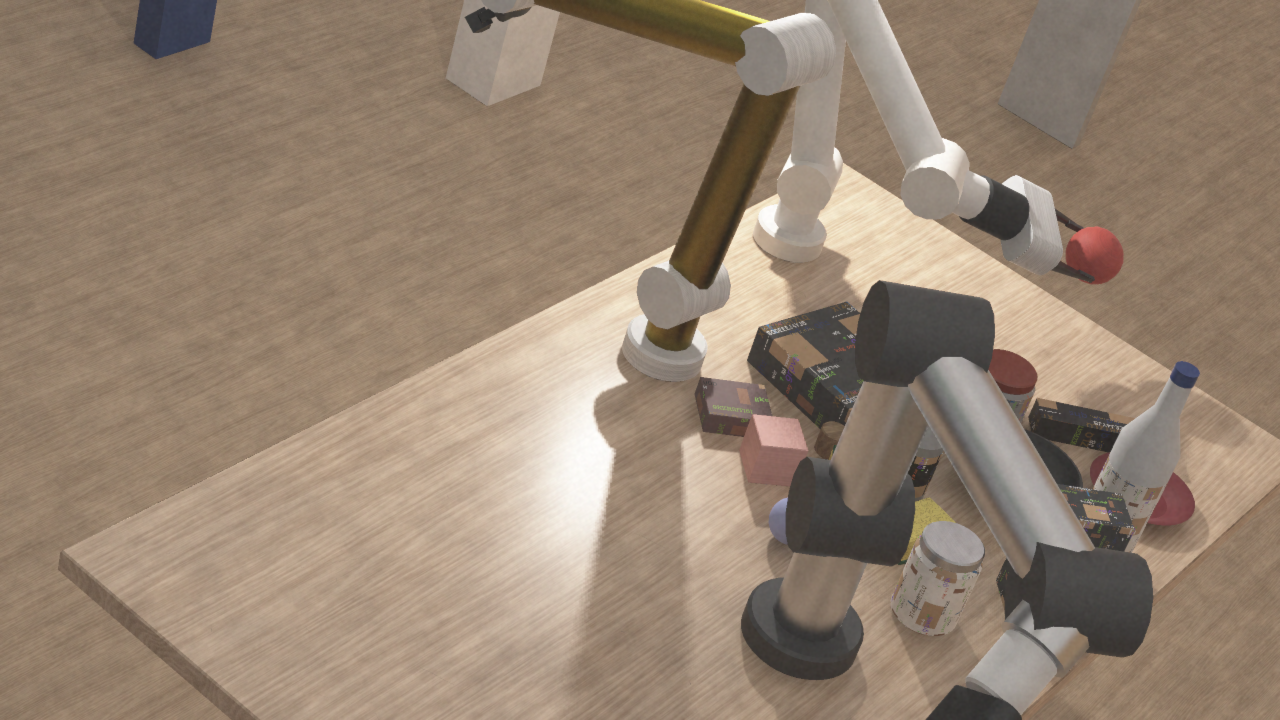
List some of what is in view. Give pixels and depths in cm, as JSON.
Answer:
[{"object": "box", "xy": [729, 405], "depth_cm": 291.6}, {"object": "cylinder", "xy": [828, 438], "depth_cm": 291.0}]

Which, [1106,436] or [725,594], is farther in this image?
[1106,436]

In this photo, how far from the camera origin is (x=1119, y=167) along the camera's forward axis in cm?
564.5

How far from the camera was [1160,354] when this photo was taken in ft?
16.46

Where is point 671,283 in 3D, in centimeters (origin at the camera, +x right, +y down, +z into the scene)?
(3.9, -9.4, 289.6)

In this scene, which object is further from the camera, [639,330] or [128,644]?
[128,644]

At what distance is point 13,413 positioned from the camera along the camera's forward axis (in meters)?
3.94

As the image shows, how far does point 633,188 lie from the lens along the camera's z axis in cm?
500.7

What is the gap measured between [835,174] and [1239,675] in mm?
1524

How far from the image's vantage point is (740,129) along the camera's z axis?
2762 millimetres

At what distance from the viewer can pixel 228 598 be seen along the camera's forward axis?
8.097ft

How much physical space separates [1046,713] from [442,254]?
1.49m

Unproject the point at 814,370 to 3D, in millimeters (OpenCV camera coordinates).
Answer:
(221, 13, 2973)

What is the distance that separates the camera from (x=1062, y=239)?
17.390 ft

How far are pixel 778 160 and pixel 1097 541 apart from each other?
264.1 centimetres

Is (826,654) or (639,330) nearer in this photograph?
(826,654)

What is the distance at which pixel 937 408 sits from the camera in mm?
2341

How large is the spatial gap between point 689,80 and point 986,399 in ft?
10.49
